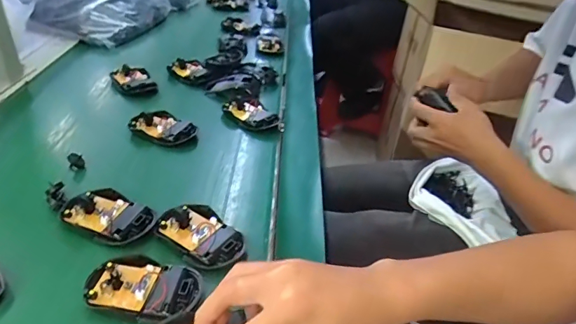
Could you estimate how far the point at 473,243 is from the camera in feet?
2.05

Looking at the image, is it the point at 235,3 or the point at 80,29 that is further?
the point at 235,3

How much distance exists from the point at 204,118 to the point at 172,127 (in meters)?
0.08

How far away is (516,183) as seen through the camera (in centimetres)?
55.3

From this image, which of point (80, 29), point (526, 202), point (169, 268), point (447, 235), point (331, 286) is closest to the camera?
point (331, 286)

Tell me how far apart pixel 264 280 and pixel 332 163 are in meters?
1.76

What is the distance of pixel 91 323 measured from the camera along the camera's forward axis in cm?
34.0

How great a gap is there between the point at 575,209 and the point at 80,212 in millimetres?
585

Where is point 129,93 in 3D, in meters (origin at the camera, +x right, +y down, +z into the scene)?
(-0.253, -0.109, 0.663)

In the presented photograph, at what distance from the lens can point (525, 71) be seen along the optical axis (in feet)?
2.35

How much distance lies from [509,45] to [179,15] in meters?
0.77

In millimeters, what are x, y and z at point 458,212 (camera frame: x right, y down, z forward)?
(278, 83, 678)

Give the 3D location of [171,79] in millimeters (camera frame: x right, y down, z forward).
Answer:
(-199, -140, 710)

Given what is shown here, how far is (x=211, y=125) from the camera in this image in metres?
0.60

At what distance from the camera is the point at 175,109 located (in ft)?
2.17

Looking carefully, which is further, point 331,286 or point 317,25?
point 317,25

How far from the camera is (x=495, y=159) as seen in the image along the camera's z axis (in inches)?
22.42

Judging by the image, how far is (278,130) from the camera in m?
0.61

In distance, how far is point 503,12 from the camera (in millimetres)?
1123

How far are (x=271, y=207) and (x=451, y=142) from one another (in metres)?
0.29

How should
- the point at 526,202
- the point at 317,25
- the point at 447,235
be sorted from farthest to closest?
the point at 317,25 → the point at 447,235 → the point at 526,202

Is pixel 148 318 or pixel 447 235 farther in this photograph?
pixel 447 235

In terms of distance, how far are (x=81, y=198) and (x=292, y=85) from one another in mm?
425
